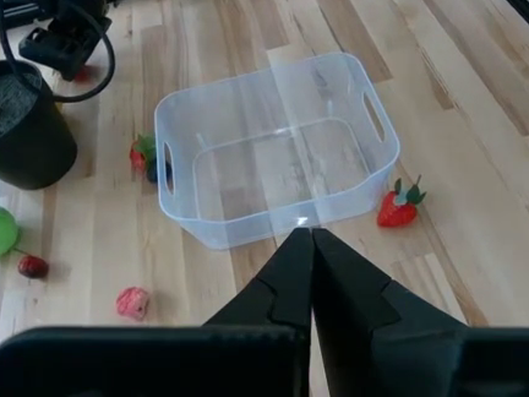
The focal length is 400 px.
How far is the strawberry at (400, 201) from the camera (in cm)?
34.8
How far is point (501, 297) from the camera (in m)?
0.31
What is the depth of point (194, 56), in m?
0.51
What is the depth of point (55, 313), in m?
0.35
